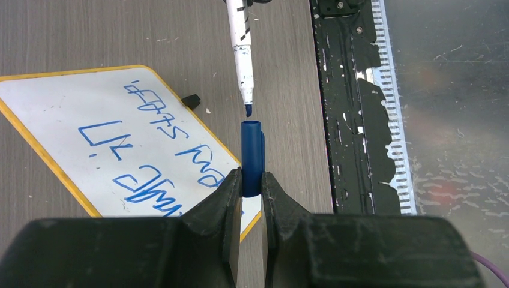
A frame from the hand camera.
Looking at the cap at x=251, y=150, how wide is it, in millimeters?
12 mm.
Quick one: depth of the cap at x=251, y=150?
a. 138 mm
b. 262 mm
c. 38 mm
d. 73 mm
a. 138 mm
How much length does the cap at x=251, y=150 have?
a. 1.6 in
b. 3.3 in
a. 1.6 in
